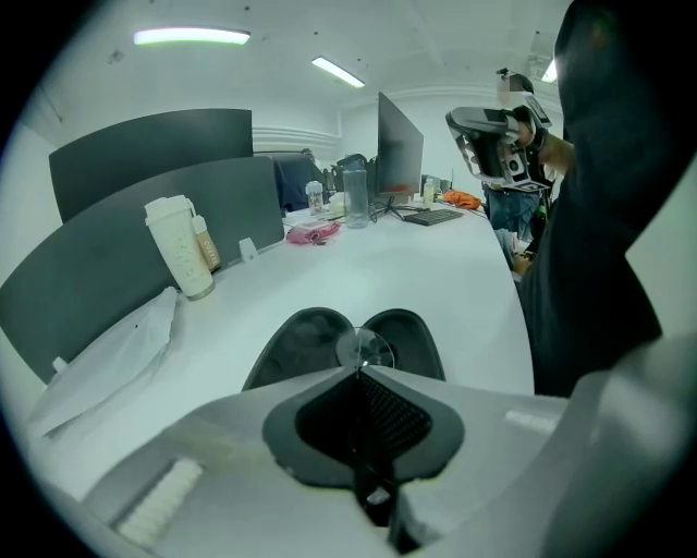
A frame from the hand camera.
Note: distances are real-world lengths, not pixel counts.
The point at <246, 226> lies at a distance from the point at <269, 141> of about 3207 mm.
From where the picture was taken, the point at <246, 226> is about 362 mm away.
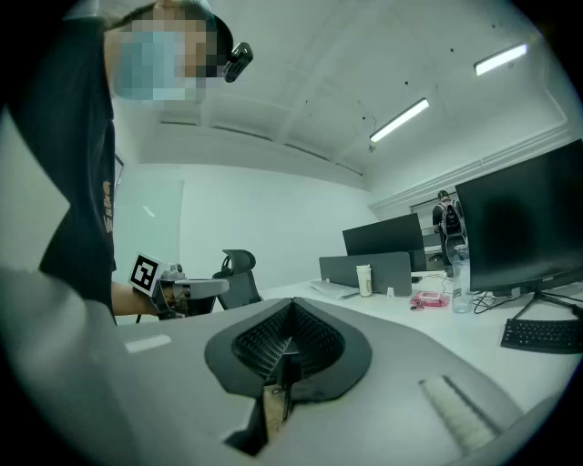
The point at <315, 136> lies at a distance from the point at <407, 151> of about 2203 mm.
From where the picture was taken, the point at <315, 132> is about 2595 mm away.
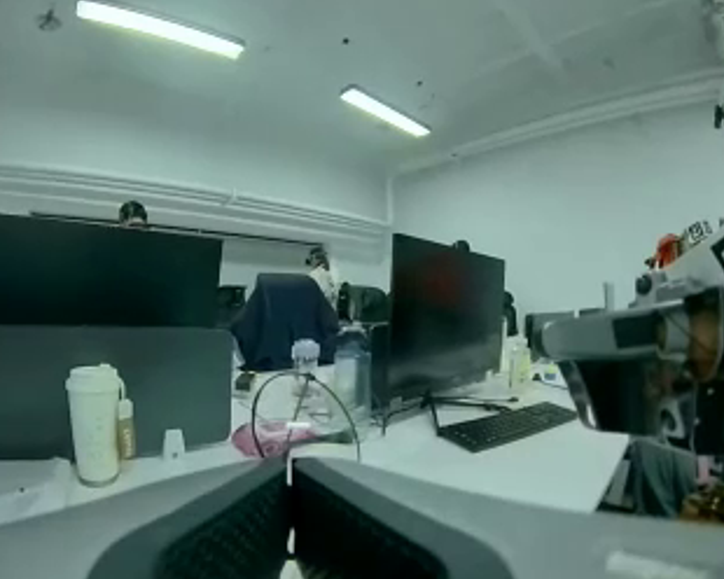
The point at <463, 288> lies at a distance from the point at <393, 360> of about 328 mm.
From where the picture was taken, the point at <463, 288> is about 976 mm away.
